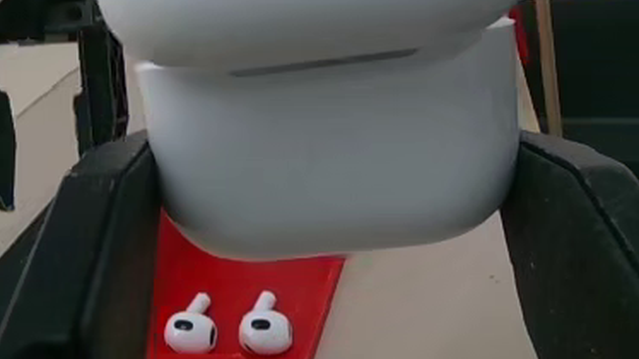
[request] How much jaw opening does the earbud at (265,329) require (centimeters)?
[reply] 1.6 cm
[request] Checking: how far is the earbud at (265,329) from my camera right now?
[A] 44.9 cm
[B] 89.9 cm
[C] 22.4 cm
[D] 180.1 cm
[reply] C
